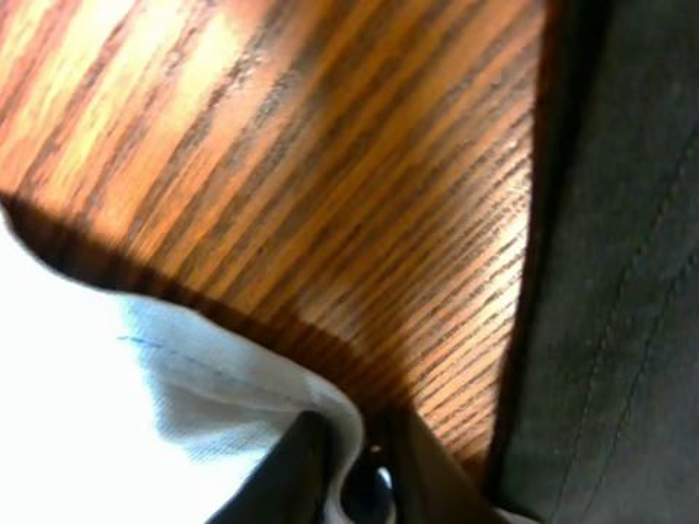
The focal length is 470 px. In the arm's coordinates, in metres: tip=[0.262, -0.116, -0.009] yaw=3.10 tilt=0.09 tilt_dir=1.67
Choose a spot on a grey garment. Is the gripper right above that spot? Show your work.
Grey garment: at (663, 424)
Spot straight below the gripper: (356, 433)
Error right in the picture ~ 0.062 m
Error up in the picture ~ 0.002 m
Picture right, in the arm's axes = (cos(yaw), sin(yaw)) = (cos(3.10), sin(3.10)) = (-0.999, 0.042)
Picture up, in the arm's axes = (-sin(yaw), cos(yaw)) = (-0.042, -0.999)
Move = error right * picture right + error up * picture up = 0.062 * (-0.999, 0.042) + 0.002 * (-0.042, -0.999) = (-0.062, 0.001) m
Goal = tip + move = (0.262, -0.116) + (-0.062, 0.001) = (0.200, -0.115) m
Distance to move = sqrt((-0.062)**2 + 0.001**2) = 0.062 m
Lined up (within 0.02 m)? 0.062 >= 0.02, so no
